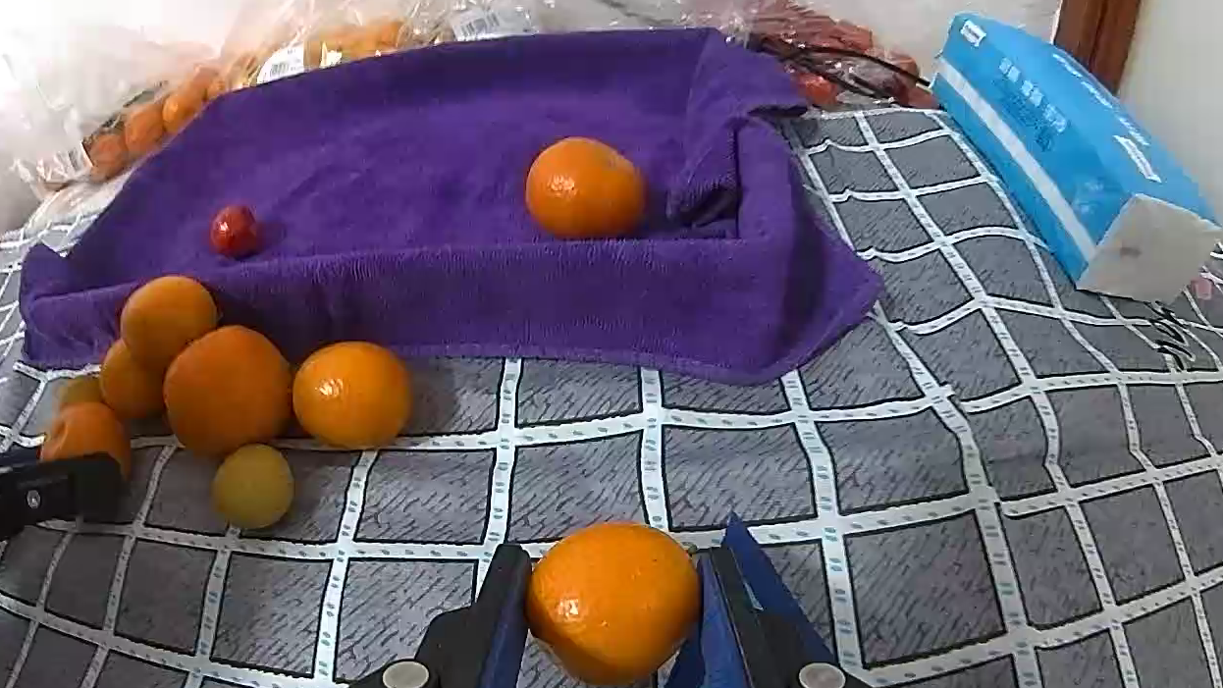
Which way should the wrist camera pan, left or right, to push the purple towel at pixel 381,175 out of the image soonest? Right
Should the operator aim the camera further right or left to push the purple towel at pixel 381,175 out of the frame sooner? Right
